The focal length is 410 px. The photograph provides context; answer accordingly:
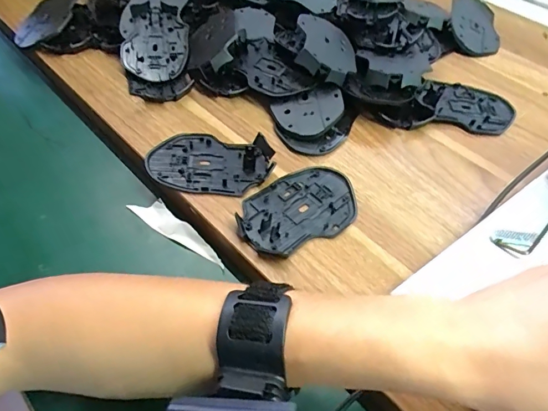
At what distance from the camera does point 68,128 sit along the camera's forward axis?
1.371ft

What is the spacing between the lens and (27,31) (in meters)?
0.473

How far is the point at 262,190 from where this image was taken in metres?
0.374

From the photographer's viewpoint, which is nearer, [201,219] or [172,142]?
[201,219]

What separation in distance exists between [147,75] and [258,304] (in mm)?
338

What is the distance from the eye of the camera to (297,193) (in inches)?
14.81

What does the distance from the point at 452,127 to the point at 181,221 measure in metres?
0.308

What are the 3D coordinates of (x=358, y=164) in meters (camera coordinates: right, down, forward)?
(0.082, -0.040, 0.412)

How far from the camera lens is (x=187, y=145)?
394 millimetres

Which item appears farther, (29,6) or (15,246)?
(29,6)

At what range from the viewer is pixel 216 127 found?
42.0 cm

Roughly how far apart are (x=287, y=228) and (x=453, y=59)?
36.1 centimetres

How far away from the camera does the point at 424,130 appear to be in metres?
0.456

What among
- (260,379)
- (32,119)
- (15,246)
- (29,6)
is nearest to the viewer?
(260,379)

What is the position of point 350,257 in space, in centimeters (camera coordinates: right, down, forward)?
(6.1, 4.2, 34.0)

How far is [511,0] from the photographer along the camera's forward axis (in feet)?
2.471

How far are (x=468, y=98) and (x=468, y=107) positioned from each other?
16mm

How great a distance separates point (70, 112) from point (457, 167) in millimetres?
403

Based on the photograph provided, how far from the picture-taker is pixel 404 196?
39.3cm

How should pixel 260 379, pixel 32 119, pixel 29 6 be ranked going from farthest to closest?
pixel 29 6 → pixel 32 119 → pixel 260 379

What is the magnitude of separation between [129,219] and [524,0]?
780 millimetres

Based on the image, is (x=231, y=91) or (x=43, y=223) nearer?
(x=43, y=223)

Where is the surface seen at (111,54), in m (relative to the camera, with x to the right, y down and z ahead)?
(-0.191, -0.178, 0.472)
